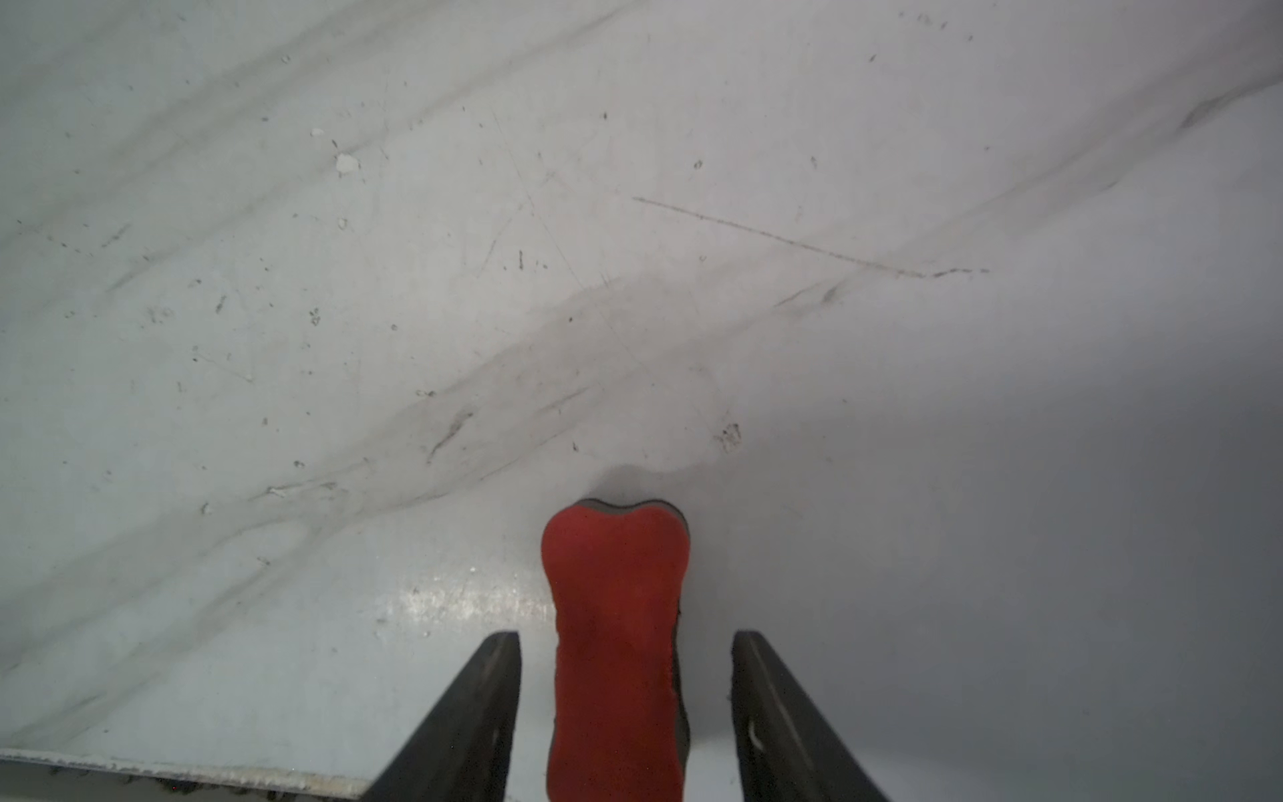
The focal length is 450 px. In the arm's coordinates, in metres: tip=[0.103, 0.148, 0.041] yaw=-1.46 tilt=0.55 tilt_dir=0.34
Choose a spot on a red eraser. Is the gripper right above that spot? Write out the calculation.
Red eraser: at (613, 625)
Where the gripper would land: (633, 634)
Error right in the picture ≈ -0.005 m
Error up in the picture ≈ 0.002 m
Picture right, in the arm's axes = (cos(yaw), sin(yaw)) = (cos(-1.46), sin(-1.46)) = (0.111, -0.994)
Picture up, in the arm's axes = (-sin(yaw), cos(yaw)) = (0.994, 0.111)
Move = error right * picture right + error up * picture up = -0.005 * (0.111, -0.994) + 0.002 * (0.994, 0.111) = (0.001, 0.005) m
Target = tip + move = (0.103, 0.148) + (0.001, 0.005) = (0.104, 0.153) m
Length of the move = sqrt(0.001^2 + 0.005^2) = 0.005 m
Lined up (within 0.02 m)? 0.005 < 0.02, so yes
